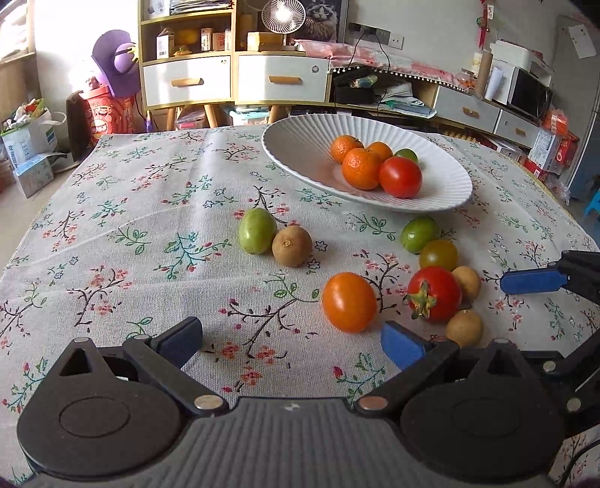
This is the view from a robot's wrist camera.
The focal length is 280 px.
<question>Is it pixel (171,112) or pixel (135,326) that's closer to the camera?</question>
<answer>pixel (135,326)</answer>
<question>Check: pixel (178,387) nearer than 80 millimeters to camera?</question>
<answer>Yes</answer>
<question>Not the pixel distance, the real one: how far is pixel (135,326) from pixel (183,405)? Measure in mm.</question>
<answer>110</answer>
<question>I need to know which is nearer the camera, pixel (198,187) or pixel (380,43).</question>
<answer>pixel (198,187)</answer>
